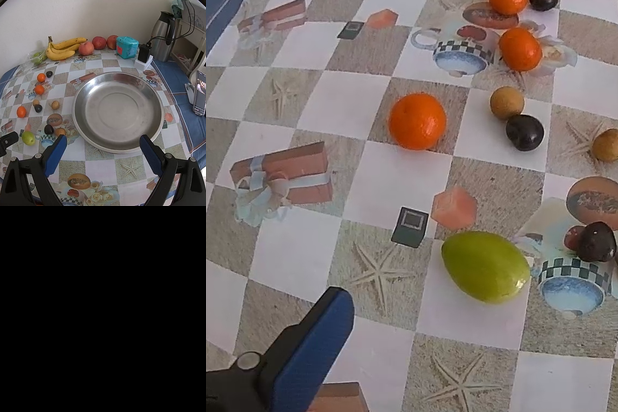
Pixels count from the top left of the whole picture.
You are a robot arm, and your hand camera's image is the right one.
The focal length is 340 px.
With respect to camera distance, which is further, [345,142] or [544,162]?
[345,142]

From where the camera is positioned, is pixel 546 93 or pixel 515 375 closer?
pixel 515 375

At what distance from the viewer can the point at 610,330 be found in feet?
0.599

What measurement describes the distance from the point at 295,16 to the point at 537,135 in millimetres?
288

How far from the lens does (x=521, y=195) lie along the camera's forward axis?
0.220 metres

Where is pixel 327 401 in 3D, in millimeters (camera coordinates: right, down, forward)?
(-65, 130, 195)

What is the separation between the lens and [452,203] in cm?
22.5

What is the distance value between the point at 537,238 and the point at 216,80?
35.2 cm

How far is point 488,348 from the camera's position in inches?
7.63

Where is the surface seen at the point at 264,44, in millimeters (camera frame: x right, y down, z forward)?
(-167, -165, 305)

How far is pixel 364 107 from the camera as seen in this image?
259 millimetres

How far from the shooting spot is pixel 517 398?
18.0cm

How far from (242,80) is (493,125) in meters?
0.254

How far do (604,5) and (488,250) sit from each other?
293 millimetres

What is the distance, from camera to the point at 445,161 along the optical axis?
235 millimetres

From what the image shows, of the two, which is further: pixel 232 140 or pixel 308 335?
pixel 232 140

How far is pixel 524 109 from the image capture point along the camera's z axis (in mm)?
239
